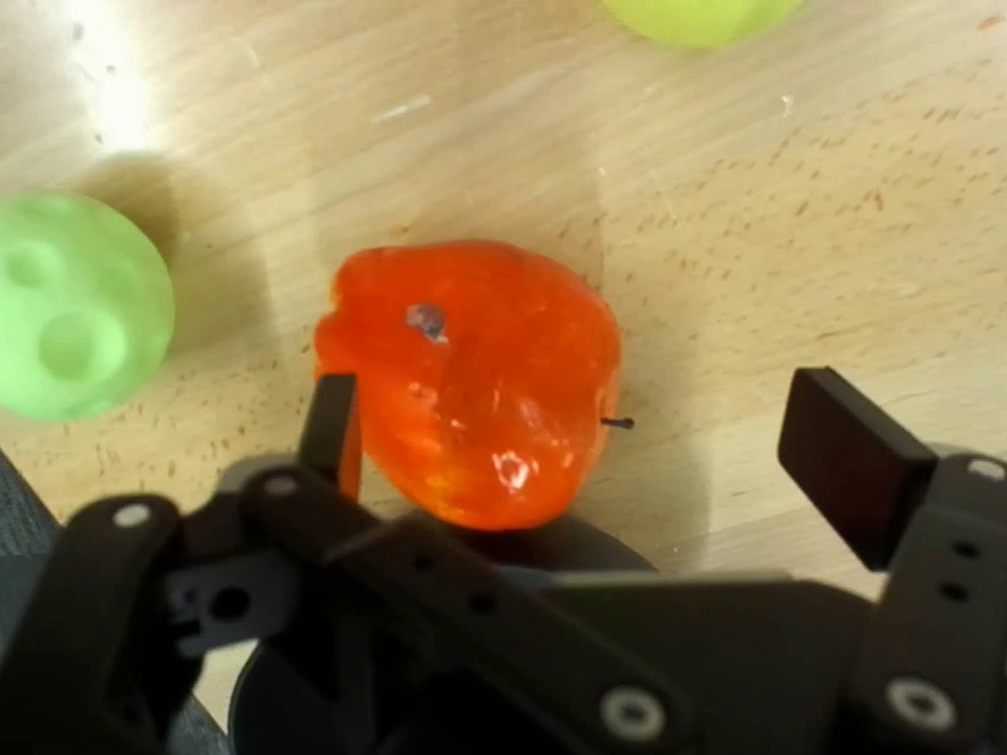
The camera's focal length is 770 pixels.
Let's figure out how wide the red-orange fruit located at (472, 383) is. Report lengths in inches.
It measures about 3.0 in.
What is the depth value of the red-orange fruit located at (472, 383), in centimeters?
It's roughly 18.1 cm from the lens.
